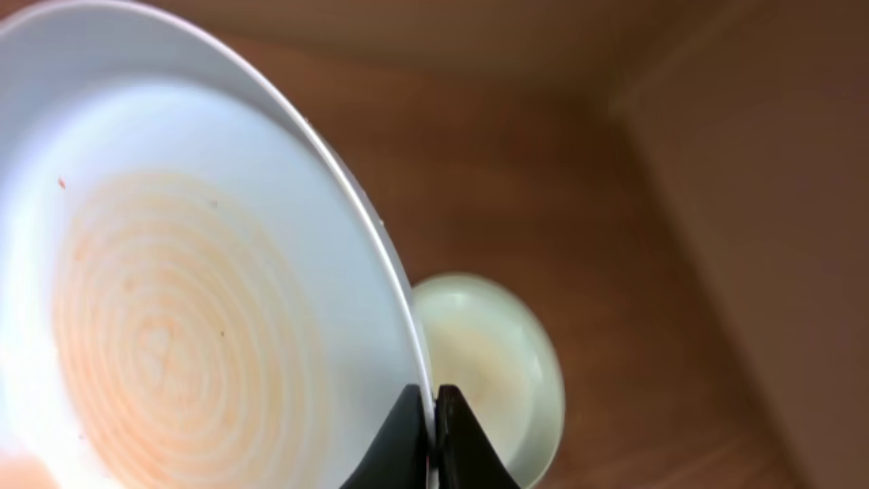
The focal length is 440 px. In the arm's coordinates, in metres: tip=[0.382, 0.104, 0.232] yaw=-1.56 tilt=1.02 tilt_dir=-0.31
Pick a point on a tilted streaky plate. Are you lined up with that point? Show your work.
Tilted streaky plate: pixel (178, 313)
Going straight down, the gripper lands at: (258, 459)
Offset right in the image ~ -0.056 m
Offset up in the image ~ 0.029 m
Image right, in the arm's axes = (cos(yaw), sin(yaw)) = (cos(-1.56), sin(-1.56)) = (0.011, -1.000)
Image up, in the arm's axes = (-sin(yaw), cos(yaw)) = (1.000, 0.011)
Move = offset right * image right + offset up * image up = -0.056 * (0.011, -1.000) + 0.029 * (1.000, 0.011) = (0.028, 0.056) m
Goal = tip + move = (0.382, 0.104) + (0.028, 0.056) = (0.410, 0.160) m
Distance to move = sqrt(0.028**2 + 0.056**2) = 0.063 m
Lined up (within 0.02 m)? 0.063 >= 0.02, so no
